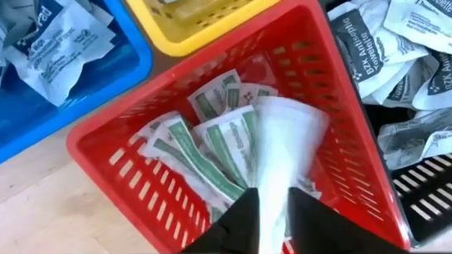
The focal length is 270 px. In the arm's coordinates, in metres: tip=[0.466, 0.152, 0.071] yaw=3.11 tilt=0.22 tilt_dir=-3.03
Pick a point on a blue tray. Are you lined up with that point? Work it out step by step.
Blue tray: pixel (20, 118)
Spot straight below the gripper: (257, 175)
Offset right in the picture ≈ -0.119 m
Offset up in the picture ≈ 0.025 m
Picture right, in the arm's axes = (cos(yaw), sin(yaw)) = (cos(3.11), sin(3.11)) = (-1.000, 0.032)
Picture up, in the arm's axes = (-sin(yaw), cos(yaw)) = (-0.032, -1.000)
Move = offset right × picture right + offset up × picture up = -0.119 × (-1.000, 0.032) + 0.025 × (-0.032, -1.000) = (0.118, -0.029) m
Target = tip + move = (0.466, 0.152) + (0.118, -0.029) = (0.584, 0.123) m
Distance to move = √(0.118² + (-0.029)²) = 0.122 m
Lined up (within 0.02 m)? 0.122 ≥ 0.02, so no
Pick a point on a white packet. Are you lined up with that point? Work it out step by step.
White packet: pixel (207, 99)
Spot straight below the gripper: (257, 175)
Offset right in the picture ≈ -0.020 m
Offset up in the picture ≈ 0.032 m
Picture right, in the arm's axes = (cos(yaw), sin(yaw)) = (cos(3.11), sin(3.11)) = (-1.000, 0.032)
Picture up, in the arm's axes = (-sin(yaw), cos(yaw)) = (-0.032, -1.000)
Move = offset right × picture right + offset up × picture up = -0.020 × (-1.000, 0.032) + 0.032 × (-0.032, -1.000) = (0.019, -0.033) m
Target = tip + move = (0.466, 0.152) + (0.019, -0.033) = (0.485, 0.119) m
Distance to move = √(0.019² + (-0.033)²) = 0.038 m
Lined up (within 0.02 m)? 0.038 ≥ 0.02, so no
